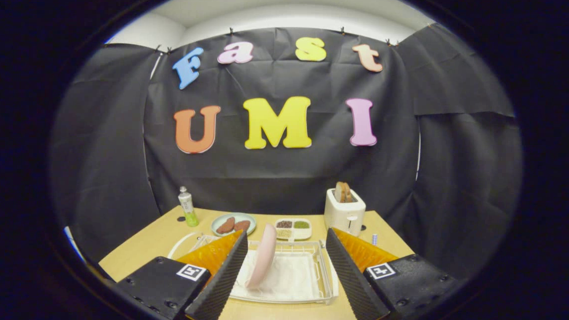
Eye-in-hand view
Point to a white toaster, then give the depth in metres.
(345,212), 0.49 metres

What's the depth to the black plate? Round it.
Black plate not found.

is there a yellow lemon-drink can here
No.

At which pixel can you see a bottle, and how far away, in metres?
(187,207), 0.57 metres

